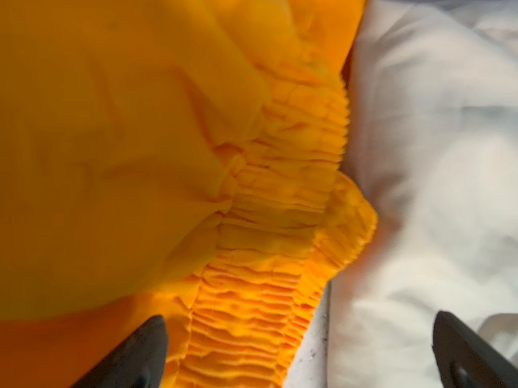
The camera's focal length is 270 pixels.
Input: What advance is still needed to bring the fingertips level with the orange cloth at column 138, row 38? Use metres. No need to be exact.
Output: 0.05
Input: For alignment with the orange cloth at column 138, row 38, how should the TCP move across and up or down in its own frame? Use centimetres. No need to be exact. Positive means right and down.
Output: [-6, -8]
